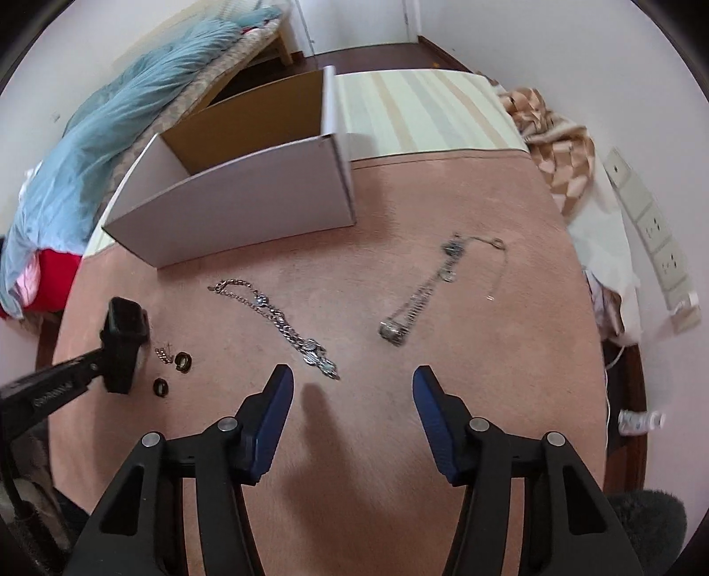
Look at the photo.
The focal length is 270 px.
(1) Could you estimate how far the point at x=492, y=220 is from the camera?
Solution: 15.9 centimeters.
(2) Estimate the distance that separates the small cylinder pendant located at x=392, y=332 and the point at x=370, y=515.
Solution: 9.9 centimeters.
(3) Which is closer: the point at x=563, y=417, the point at x=543, y=134?
Solution: The point at x=563, y=417.
(4) Of the two, the point at x=570, y=229 and the point at x=370, y=515, which one is farther back?
Solution: The point at x=570, y=229.
